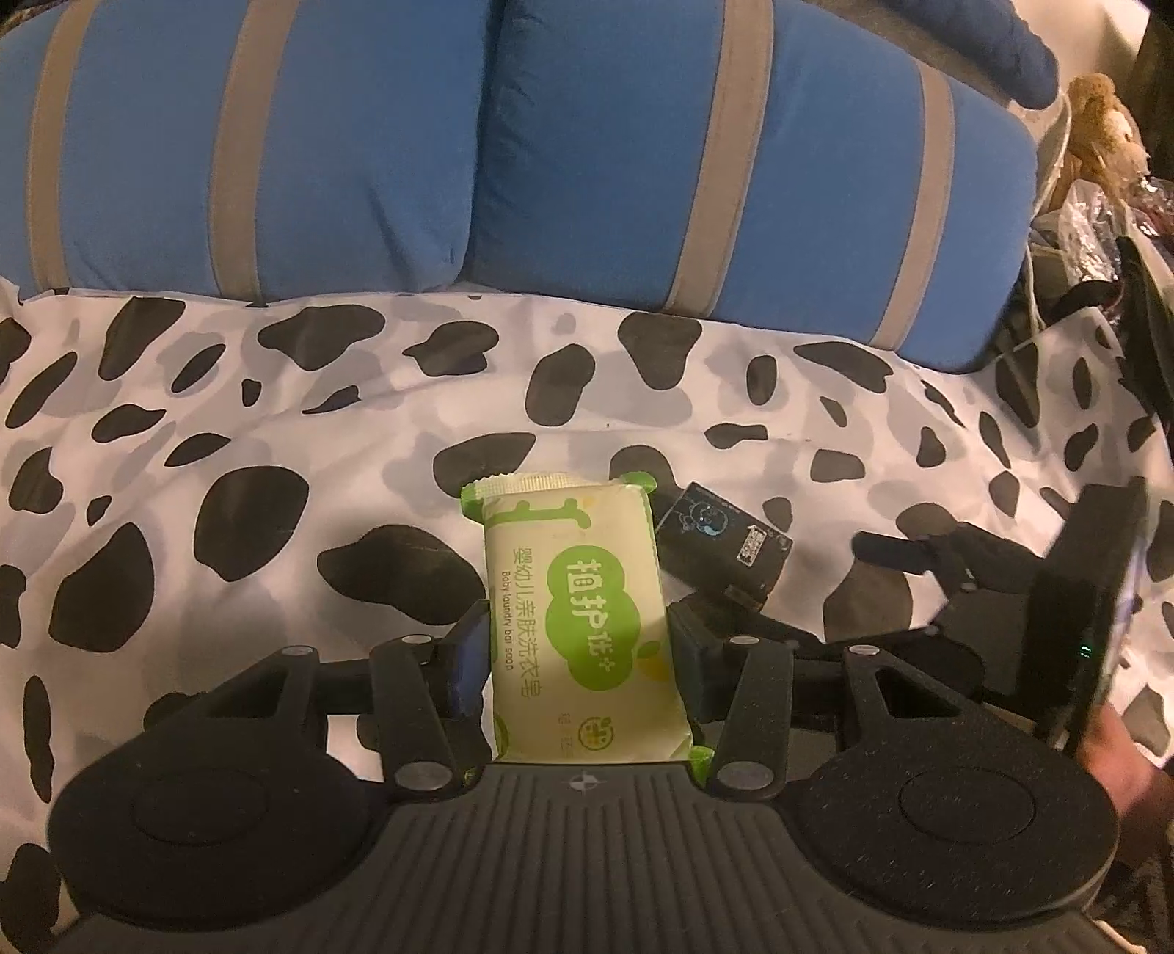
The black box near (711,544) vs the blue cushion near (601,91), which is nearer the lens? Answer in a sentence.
Of the black box near (711,544) and the blue cushion near (601,91), the camera is closer to the black box.

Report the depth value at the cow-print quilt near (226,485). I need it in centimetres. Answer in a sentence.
Relative to the camera, the cow-print quilt near (226,485) sits at a depth of 26 centimetres.

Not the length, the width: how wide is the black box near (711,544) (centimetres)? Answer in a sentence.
The physical width of the black box near (711,544) comes out to 7 centimetres.

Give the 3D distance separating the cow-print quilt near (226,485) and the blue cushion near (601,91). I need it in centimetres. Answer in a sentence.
Measured in 3D, the distance from the cow-print quilt near (226,485) to the blue cushion near (601,91) is 38 centimetres.

